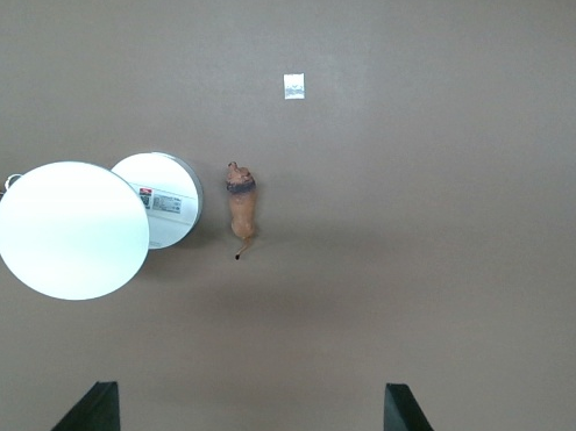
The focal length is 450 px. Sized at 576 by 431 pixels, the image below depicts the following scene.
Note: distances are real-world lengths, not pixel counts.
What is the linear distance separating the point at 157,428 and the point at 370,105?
20.86 inches

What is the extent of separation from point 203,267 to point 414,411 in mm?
489

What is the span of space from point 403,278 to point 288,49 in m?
0.33

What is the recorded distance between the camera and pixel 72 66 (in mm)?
545

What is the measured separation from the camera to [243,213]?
532mm

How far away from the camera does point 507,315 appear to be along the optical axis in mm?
616

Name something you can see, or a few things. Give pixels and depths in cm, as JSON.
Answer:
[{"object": "lion statue", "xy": [243, 207], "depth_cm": 52.8}]

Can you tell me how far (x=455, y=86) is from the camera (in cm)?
56.3

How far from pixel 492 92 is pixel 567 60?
0.10 meters

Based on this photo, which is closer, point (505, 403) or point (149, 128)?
point (149, 128)

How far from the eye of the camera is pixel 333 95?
1.839 feet

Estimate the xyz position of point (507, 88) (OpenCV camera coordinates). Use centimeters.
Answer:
(27.4, -15.8, 56.6)

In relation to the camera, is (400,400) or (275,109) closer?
(400,400)

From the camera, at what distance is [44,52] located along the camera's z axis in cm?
54.1

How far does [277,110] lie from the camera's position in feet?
1.84

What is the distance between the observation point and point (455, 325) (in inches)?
24.27

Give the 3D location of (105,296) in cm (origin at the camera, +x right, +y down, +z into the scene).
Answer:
(-24.4, 10.9, 59.5)
